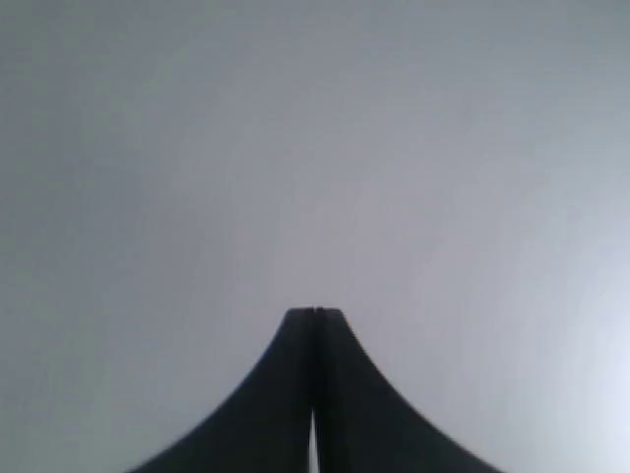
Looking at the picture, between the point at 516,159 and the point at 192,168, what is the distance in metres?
0.265

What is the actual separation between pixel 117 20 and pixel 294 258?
0.236 metres

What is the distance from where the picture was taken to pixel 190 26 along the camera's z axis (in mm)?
395

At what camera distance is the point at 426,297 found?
0.377m

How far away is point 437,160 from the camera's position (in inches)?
15.70

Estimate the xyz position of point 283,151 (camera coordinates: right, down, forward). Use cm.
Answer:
(-2.3, -5.0, 38.5)

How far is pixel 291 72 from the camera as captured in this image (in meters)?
0.398

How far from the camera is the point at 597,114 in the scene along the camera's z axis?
0.424 m

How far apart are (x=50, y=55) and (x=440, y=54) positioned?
31.4 cm

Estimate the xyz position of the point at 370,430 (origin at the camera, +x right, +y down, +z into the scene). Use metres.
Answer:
(0.008, 0.030, 0.068)

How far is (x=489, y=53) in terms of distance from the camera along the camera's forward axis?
0.422 metres

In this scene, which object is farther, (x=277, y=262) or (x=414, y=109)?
(x=414, y=109)

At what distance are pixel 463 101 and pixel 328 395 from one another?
1.232 ft

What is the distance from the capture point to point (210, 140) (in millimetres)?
379

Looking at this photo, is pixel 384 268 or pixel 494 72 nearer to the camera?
pixel 384 268

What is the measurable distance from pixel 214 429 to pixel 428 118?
0.371 m

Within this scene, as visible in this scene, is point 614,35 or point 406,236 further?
point 614,35

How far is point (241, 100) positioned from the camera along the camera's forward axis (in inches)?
15.29

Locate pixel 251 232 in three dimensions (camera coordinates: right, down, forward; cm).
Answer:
(-4.7, 1.3, 37.0)

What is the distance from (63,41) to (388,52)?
10.21 inches

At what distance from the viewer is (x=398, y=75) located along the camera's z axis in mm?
408
